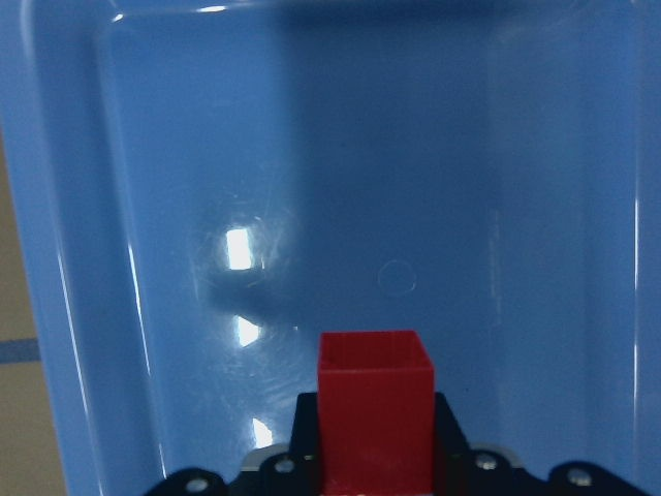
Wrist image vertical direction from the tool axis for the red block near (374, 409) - up
